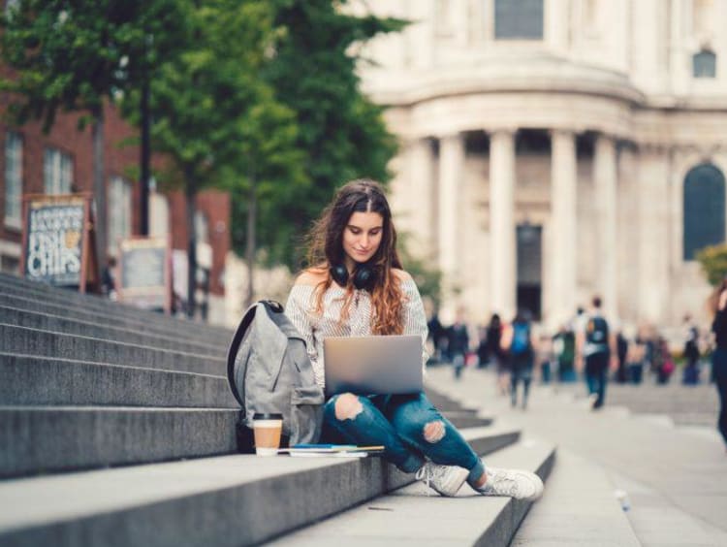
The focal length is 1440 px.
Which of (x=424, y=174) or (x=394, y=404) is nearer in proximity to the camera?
(x=394, y=404)

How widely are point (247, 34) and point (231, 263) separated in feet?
115

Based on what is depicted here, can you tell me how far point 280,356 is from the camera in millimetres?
6285

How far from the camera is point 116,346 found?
800 centimetres

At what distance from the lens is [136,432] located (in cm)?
495

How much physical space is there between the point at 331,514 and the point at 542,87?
60.3 metres

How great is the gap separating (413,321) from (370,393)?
1.71 ft

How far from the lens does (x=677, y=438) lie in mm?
19047

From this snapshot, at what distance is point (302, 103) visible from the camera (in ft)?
121

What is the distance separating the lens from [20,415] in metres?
4.05

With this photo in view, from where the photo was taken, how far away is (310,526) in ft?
17.1

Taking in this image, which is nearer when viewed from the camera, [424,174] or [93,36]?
[93,36]

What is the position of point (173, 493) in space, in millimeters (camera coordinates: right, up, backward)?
(-508, -589, -3863)

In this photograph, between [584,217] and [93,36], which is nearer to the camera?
[93,36]

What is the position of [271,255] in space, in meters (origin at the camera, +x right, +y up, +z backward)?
(-2.77, 0.54, -43.53)

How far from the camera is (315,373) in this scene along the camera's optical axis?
678 cm

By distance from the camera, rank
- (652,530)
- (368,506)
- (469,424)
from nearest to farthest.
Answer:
(368,506)
(652,530)
(469,424)

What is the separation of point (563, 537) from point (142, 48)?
1418 cm

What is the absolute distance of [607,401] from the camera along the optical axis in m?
27.9

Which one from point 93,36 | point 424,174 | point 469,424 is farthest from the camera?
point 424,174

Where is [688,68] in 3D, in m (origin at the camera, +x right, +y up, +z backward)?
(16.84, 10.62, -74.62)

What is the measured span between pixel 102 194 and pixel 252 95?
8.29 metres

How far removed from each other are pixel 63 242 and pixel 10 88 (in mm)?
3817
